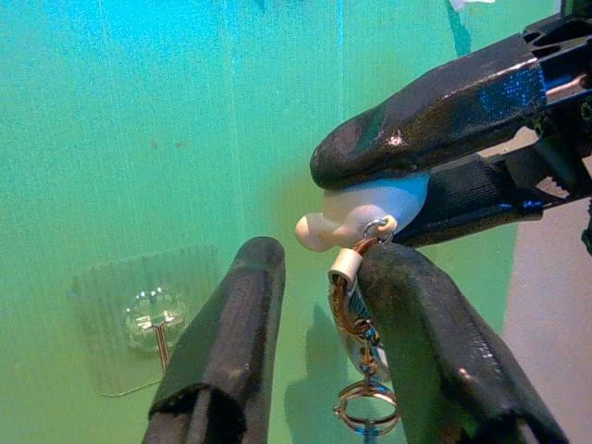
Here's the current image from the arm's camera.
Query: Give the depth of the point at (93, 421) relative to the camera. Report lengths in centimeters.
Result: 16.2
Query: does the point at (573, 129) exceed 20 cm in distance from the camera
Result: No
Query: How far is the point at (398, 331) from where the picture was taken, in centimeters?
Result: 7.6
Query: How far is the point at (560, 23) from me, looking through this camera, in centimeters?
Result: 9.4
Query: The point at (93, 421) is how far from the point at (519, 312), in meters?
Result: 0.329
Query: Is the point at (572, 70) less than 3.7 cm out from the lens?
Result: No
